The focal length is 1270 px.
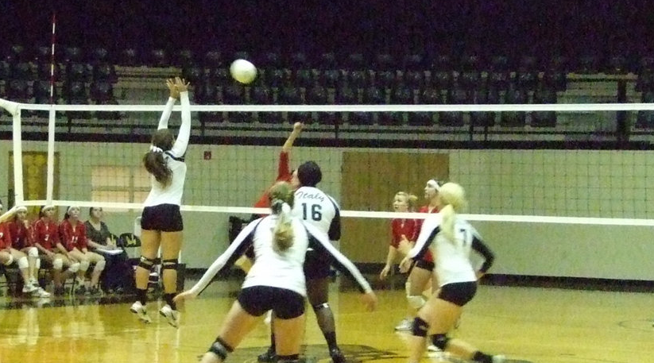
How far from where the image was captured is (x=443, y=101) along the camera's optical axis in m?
23.0

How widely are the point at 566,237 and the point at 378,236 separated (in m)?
3.47

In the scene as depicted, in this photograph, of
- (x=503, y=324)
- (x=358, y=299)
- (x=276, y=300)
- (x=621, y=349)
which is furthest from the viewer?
(x=358, y=299)

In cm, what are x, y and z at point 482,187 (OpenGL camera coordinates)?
(280, -10, -2273)

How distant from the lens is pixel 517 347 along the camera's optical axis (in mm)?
12594

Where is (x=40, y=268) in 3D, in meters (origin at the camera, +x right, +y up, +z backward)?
(-4.18, -1.26, -18.65)

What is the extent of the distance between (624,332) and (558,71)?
977 cm

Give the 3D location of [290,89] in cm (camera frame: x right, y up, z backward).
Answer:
(-67, 169, -2324)

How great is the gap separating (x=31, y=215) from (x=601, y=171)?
31.5ft

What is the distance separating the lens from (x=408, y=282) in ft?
42.2

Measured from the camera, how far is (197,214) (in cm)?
2317

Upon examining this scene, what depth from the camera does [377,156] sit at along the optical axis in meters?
23.1

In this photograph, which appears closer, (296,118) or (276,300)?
(276,300)

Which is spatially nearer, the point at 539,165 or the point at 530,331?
the point at 530,331

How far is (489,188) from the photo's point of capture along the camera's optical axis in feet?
74.3

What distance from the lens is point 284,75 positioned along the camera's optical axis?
23638 millimetres

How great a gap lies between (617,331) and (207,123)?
10.7 meters

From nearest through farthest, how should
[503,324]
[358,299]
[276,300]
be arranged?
[276,300] < [503,324] < [358,299]

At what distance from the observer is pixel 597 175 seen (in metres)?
21.4

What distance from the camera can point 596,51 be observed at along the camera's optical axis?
24.4m

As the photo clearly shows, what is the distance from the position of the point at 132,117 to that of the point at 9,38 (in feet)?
11.7

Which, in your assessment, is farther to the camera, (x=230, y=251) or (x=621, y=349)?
(x=621, y=349)

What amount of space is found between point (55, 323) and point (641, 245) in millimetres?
11284
